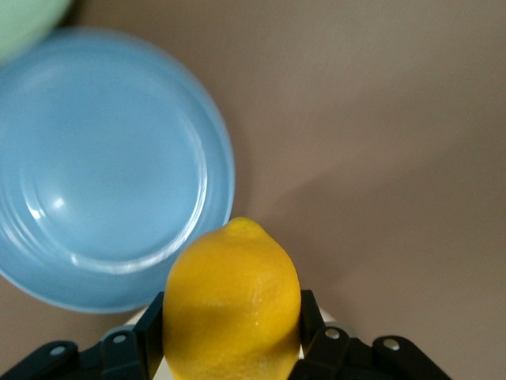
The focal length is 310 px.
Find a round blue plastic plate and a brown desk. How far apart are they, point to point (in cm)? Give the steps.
Round blue plastic plate: pixel (103, 166), depth ≈ 23.5 cm
Brown desk: pixel (379, 119), depth ≈ 24.5 cm
Gap across the image ≈ 22.0 cm
Depth gap = 24.5 - 23.5 = 1.0 cm
Distance = sqrt(gap across the image^2 + depth gap^2) = sqrt(22.0^2 + 1.0^2) = 22.0 cm
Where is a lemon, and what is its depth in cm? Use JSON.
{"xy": [232, 305], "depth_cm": 11.9}
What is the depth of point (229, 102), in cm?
24.0
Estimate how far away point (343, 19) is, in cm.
23.4
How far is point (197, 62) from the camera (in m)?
0.235
